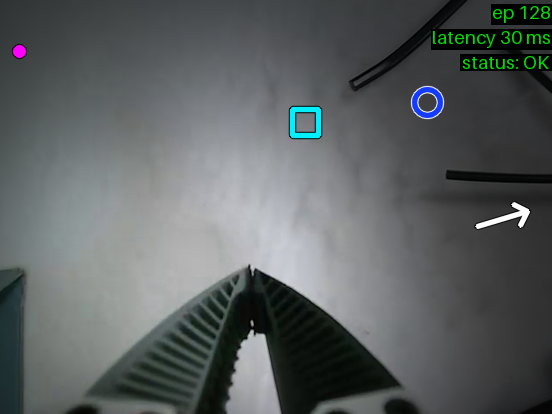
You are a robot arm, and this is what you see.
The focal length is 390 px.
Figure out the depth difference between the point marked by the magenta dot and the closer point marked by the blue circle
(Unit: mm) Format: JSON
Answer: {"estimate_mm": 58}
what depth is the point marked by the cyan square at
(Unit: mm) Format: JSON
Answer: {"estimate_mm": 174}
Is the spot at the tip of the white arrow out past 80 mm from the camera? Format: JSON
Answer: {"estimate": true}
